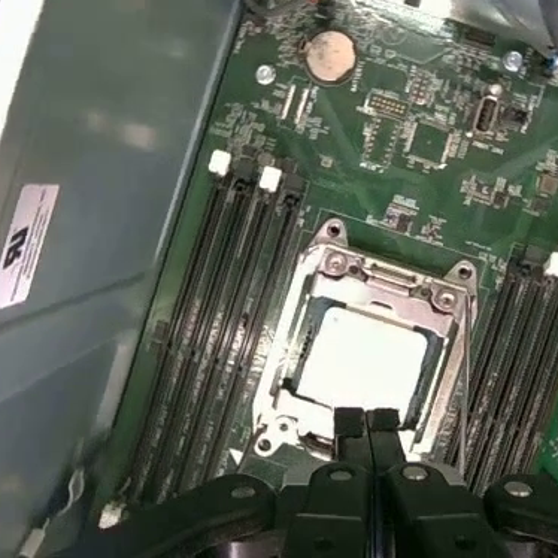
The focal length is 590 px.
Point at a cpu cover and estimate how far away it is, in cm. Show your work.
Location: (384, 285)
Edge pixels: (277, 330), (455, 384)
Apparent size = √((455 - 277)² + (384 - 330)²) = 186 px
Actual size ≈ 7.6 cm
Depth = focal length × actual size / apparent size = 590 × 7.6 / 186 = 24.1 cm
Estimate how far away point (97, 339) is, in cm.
20.4
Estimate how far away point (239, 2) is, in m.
0.237
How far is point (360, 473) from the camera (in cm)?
11.3
